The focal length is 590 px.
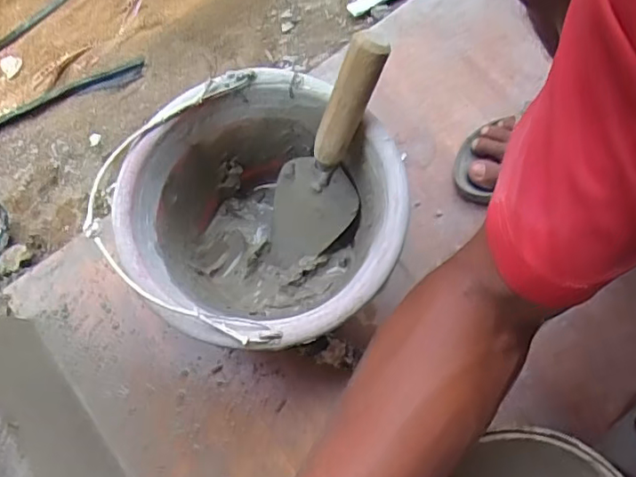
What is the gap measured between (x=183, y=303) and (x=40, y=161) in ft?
1.119

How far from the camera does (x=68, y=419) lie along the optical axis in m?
0.576

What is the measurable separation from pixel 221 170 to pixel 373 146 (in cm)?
17.3

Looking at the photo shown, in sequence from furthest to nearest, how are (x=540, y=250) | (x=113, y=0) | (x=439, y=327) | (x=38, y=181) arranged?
(x=113, y=0)
(x=38, y=181)
(x=439, y=327)
(x=540, y=250)

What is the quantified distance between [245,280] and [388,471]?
36.4cm

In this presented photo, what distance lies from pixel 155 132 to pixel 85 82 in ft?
0.906

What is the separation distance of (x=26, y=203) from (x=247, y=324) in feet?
1.265

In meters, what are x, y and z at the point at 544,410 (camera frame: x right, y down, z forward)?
(0.224, 0.170, 0.579)

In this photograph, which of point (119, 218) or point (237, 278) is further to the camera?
point (237, 278)

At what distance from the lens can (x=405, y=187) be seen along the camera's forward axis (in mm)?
502

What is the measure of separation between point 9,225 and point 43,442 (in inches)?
11.17

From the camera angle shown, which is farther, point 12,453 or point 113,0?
point 113,0

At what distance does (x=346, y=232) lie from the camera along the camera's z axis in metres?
0.615

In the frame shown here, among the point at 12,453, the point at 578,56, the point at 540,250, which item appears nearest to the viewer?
the point at 578,56

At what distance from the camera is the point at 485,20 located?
2.254 feet

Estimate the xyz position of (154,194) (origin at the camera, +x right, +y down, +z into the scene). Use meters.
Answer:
(-0.152, -0.041, 0.550)

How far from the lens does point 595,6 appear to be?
242mm

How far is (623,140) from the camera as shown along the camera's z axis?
0.831ft

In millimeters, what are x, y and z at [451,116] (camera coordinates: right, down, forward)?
(153, -141, 676)

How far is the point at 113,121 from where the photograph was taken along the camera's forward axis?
733 millimetres

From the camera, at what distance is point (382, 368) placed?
0.328 m

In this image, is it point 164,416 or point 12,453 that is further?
point 164,416

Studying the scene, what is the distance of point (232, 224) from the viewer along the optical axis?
65.0cm
